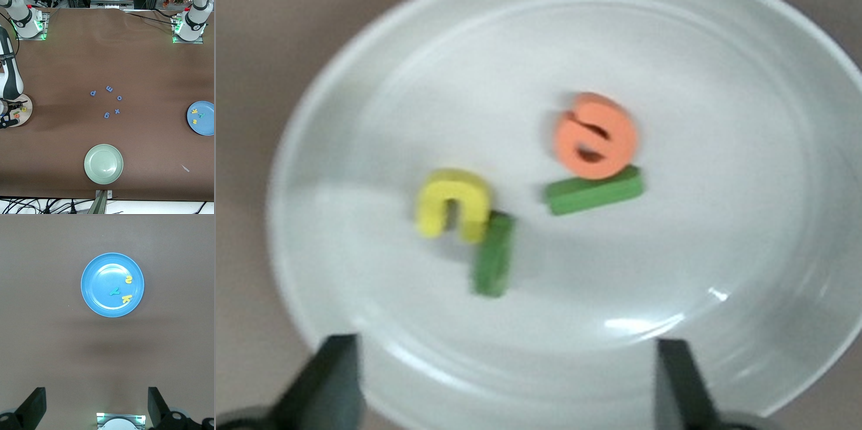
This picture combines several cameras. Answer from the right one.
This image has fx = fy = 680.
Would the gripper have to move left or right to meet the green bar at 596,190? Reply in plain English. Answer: From the hand's current position, the green bar at 596,190 is to the right.
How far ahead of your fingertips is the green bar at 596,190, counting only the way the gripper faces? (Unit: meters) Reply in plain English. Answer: The along-axis distance from the fingertips to the green bar at 596,190 works out to 0.063 meters.
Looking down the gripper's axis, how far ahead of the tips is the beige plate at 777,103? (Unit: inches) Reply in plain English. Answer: The along-axis distance from the fingertips to the beige plate at 777,103 works out to 2.1 inches.
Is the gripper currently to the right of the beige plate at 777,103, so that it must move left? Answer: No.
